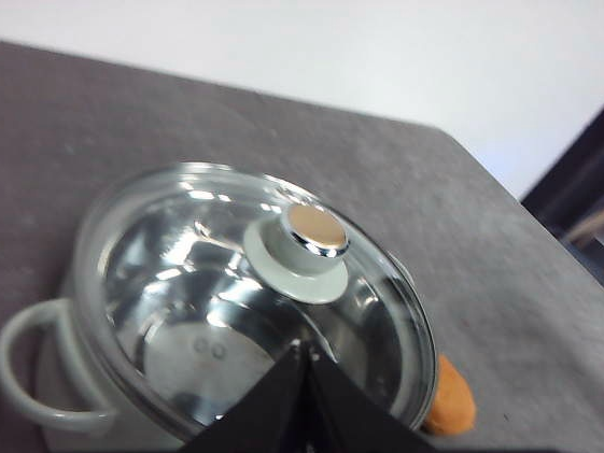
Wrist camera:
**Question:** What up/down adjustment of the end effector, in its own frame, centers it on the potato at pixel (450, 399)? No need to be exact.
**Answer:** Move the gripper 0.22 m down.

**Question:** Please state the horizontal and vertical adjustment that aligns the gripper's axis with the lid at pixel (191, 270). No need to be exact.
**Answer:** It's 0.09 m left and 0.07 m down.

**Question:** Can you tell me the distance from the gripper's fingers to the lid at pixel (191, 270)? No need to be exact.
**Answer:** It's 0.27 m.

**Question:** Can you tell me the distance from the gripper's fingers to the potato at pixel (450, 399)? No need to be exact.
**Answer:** It's 0.39 m.

